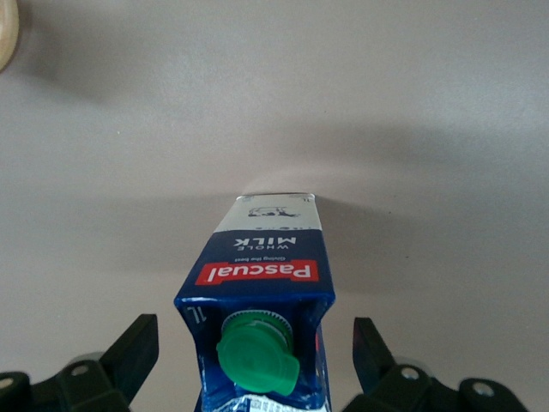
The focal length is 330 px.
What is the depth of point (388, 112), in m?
0.30
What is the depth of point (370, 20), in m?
0.28
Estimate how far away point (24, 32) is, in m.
0.29
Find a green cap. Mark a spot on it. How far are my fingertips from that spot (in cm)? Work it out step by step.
Where the fingertips would meet: at (256, 335), depth ≈ 16.4 cm
Green cap: at (256, 345), depth ≈ 13.2 cm
Ahead = object depth - fingertip depth = 13.2 - 16.4 = -3.2 cm
Right of the fingertips ≈ 0.2 cm
Down from the fingertips ≈ -0.8 cm
Distance = √(ahead² + right² + down²) = √((-3.2)² + 0.2² + (-0.8)²) = 3.3 cm
